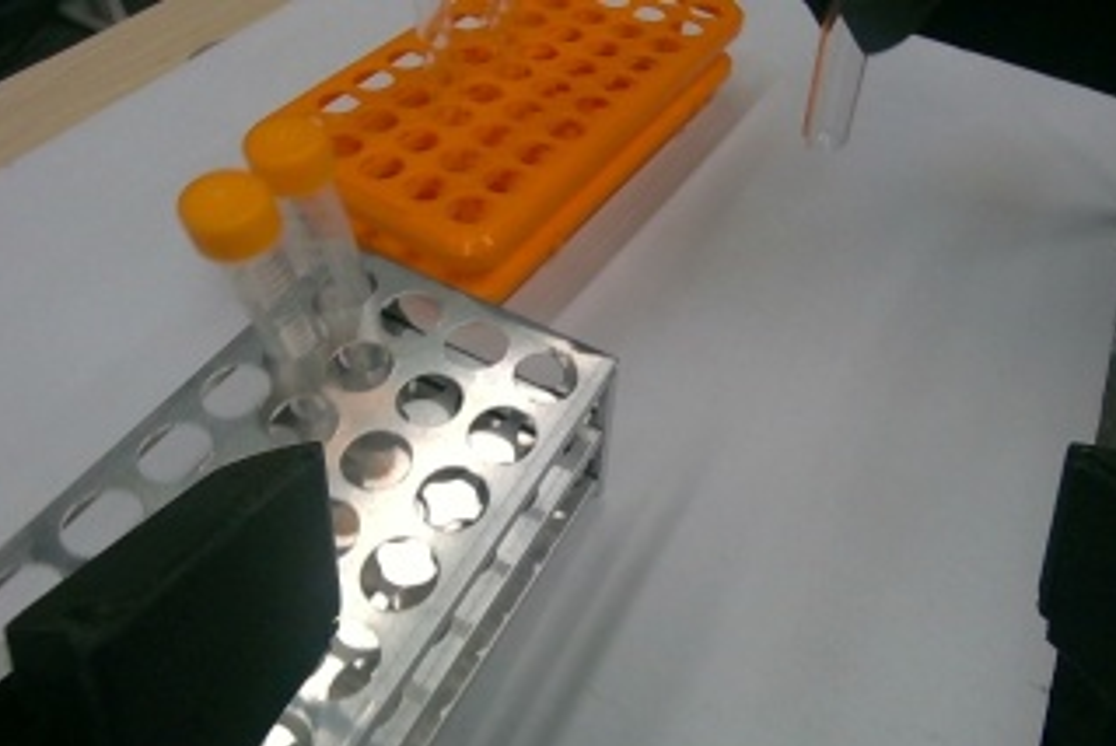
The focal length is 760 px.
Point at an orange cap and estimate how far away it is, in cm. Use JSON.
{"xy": [225, 204], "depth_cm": 17.4}
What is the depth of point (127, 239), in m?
0.340
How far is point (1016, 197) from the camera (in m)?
0.405
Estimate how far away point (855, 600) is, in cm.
26.8
